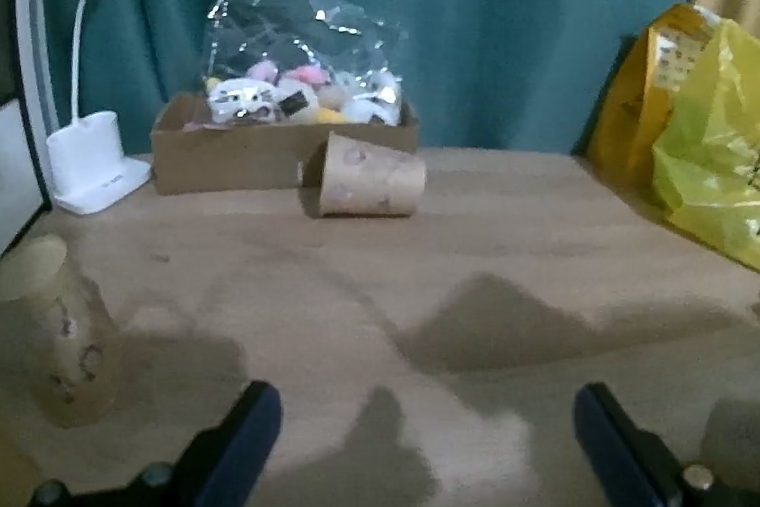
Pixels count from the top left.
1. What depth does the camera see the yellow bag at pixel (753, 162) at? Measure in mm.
roughly 358mm
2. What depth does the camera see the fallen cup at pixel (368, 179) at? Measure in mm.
roughly 325mm
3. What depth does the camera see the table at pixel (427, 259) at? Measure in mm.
roughly 325mm
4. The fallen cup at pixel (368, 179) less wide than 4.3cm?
no
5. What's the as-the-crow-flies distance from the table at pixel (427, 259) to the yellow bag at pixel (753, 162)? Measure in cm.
roughly 38.4cm
